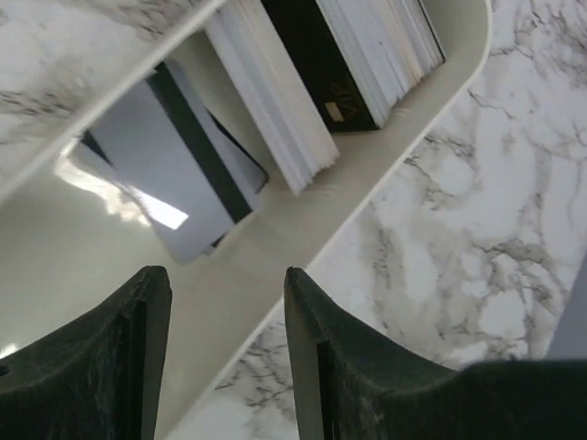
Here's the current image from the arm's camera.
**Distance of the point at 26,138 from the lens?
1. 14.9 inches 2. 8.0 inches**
2

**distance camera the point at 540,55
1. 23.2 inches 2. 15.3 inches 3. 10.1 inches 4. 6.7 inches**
2

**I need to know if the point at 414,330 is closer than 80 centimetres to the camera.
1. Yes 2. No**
1

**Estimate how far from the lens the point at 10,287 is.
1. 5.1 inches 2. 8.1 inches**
2

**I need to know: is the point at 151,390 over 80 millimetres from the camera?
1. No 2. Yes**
2

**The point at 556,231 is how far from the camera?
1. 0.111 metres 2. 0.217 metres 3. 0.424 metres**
3

